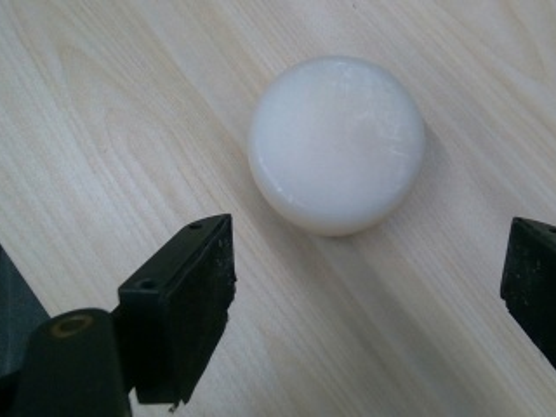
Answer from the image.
### open gripper how much for the soap bar, in millimeters?
64 millimeters

### From where this photo was taken, how far away is the soap bar, in millimeters?
130 millimeters

